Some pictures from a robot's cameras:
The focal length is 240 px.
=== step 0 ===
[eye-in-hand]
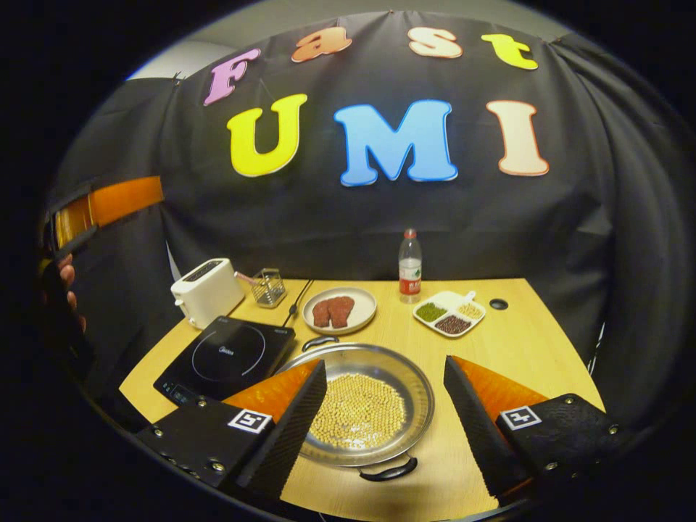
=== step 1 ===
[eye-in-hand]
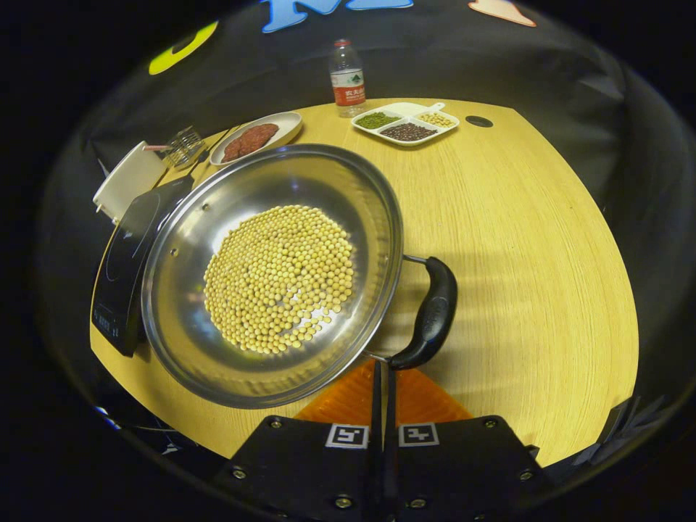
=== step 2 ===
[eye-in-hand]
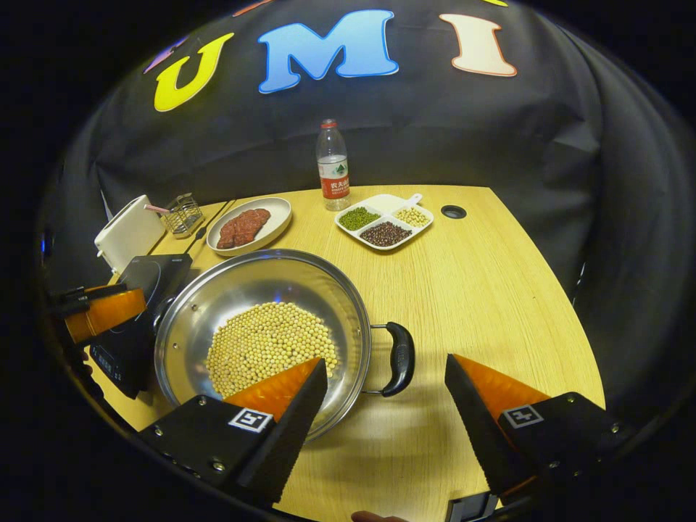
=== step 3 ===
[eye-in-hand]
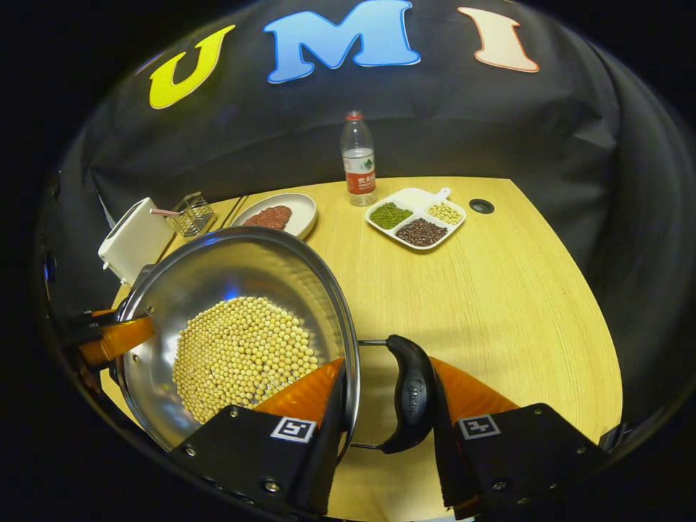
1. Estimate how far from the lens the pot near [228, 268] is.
23.4 cm
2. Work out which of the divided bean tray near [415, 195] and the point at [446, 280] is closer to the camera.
The point at [446, 280]
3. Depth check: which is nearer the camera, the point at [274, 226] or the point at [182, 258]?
The point at [182, 258]
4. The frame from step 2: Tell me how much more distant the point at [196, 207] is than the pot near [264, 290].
24.3 cm
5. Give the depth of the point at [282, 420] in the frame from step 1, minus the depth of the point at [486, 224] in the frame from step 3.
-30.8 cm
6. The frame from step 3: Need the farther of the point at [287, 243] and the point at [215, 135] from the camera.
The point at [215, 135]
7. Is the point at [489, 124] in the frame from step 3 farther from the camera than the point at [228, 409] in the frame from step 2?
Yes
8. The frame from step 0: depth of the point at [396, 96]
52.1 cm
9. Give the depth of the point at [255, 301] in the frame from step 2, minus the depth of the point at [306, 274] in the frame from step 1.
9.7 cm
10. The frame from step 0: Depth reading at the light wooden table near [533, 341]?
37.4 cm
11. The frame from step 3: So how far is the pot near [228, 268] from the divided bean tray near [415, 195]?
38.3 cm
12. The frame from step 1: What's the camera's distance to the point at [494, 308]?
16.8 cm
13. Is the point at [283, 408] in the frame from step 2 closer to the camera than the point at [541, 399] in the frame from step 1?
Yes
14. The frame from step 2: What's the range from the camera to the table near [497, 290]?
27.6 cm
